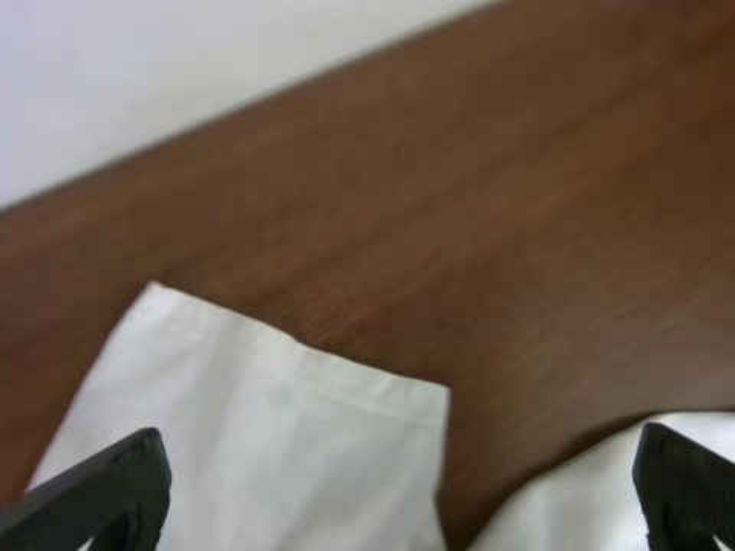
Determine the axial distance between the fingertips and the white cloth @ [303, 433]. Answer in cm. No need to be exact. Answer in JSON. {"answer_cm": 11}
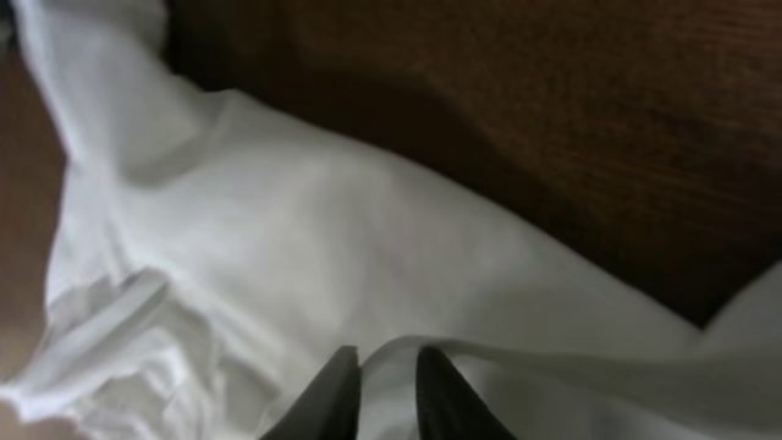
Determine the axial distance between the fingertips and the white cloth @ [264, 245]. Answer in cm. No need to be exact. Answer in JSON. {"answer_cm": 4}
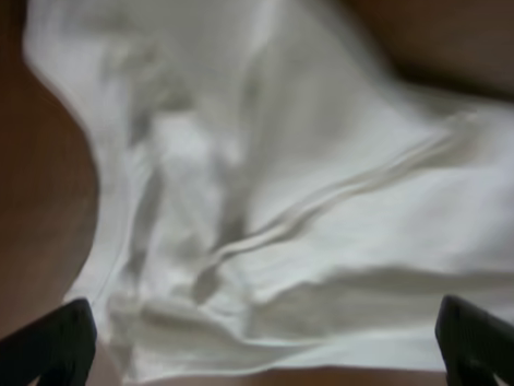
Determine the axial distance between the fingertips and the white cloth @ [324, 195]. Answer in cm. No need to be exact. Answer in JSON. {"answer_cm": 10}
